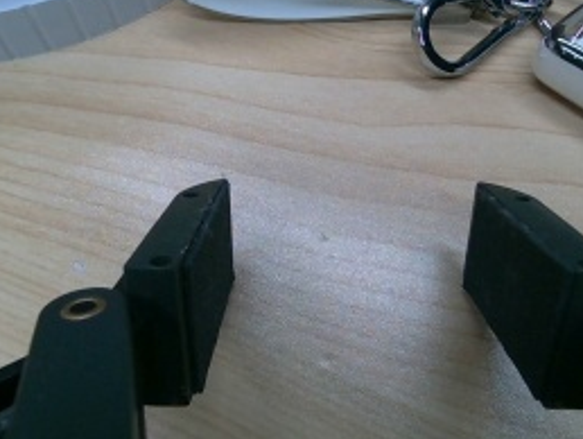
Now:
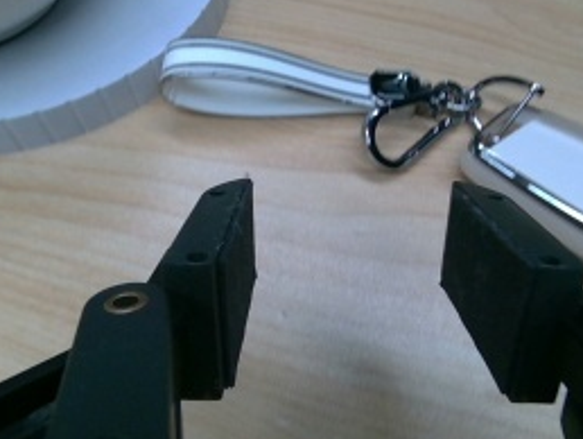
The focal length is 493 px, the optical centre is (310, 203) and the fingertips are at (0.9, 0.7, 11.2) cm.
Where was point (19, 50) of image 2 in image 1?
out of view
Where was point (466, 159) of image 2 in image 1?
[540, 59]
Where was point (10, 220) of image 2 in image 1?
out of view
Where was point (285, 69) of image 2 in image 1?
out of view
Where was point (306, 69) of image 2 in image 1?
out of view
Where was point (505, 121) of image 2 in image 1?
out of view
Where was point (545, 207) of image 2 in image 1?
out of view
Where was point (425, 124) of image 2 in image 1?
[484, 28]
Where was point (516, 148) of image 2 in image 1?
out of view
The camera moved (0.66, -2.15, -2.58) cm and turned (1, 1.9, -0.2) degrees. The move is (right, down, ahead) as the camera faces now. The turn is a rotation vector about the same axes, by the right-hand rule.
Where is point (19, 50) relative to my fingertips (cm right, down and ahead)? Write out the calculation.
Same point in image 1: out of view, so can't triangulate
Depth ≈ 16.8 cm
Right of the camera = (x - centre x) * depth / focal length = (19 - 310) * 16.8 / 493 = -9.9 cm
Down from the camera = (y - centre y) * depth / focal length = (50 - 203) * 16.8 / 493 = -5.2 cm
From the fingertips = (right, down, depth) - fingertips = (-9.9, -5.2, 16.8) - (0.9, 0.7, 11.2) = (-10.8, -5.9, 5.6) cm
Would the fingertips close on that exact spot? no
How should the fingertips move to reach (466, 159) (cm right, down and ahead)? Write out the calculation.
Same point in image 1: (540, 59)
Lens distortion: small
Corrected for the turn = (540, 59) rotated by (-1, -1.9, 0.2) degrees = (520, 71)
Parallax in y = 71 - 159 = -88 px
Pixels from centre = 71 - 203 = -132 px
Depth = (focal length * move down - pixels from centre * move ahead) / parallax = (493 * (-2.15) - (-132) * (-2.58)) / (-88) = (-1059.95 - 340.56) / (-88) = -1400.51 / (-88) = 15.9 cm
Right of the camera = (x - centre x) * depth / focal length = (466 - 310) * 15.9 / 493 = 5.0 cm
Down from the camera = (y - centre y) * depth / focal length = (159 - 203) * 15.9 / 493 = -1.4 cm
From the fingertips = (right, down, depth) - fingertips = (5.0, -1.4, 15.9) - (0.9, 0.7, 11.2) = (4.1, -2.1, 4.7) cm
Would the fingertips close on that exact spot? no
